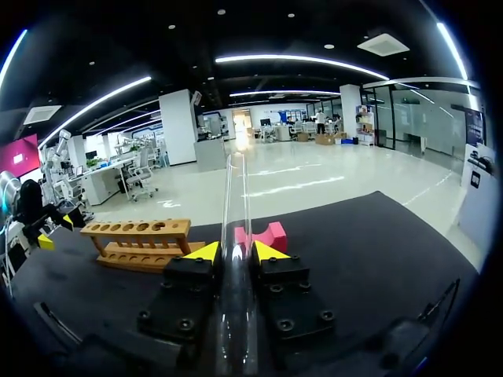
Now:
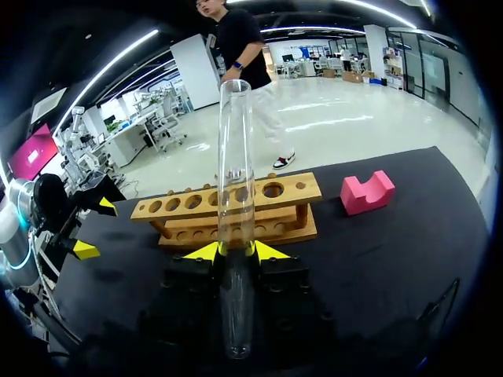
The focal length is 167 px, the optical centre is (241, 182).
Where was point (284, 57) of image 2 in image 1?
[262, 121]
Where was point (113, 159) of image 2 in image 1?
[87, 195]
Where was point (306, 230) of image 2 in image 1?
hidden
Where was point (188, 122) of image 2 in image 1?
[162, 176]
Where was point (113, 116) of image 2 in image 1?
[95, 152]
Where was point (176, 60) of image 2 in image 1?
[162, 111]
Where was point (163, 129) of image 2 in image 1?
[137, 178]
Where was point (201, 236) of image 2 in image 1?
[124, 259]
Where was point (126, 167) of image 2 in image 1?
[97, 207]
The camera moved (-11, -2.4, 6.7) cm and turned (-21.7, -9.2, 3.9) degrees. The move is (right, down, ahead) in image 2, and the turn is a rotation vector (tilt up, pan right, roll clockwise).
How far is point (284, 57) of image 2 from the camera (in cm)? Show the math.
Match in image 1: (262, 121)
Lens distortion: too large to triangulate
Depth: about 469.4 cm
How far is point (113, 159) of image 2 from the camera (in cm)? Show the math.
Match in image 1: (87, 195)
Lens distortion: too large to triangulate
Depth: about 293.3 cm
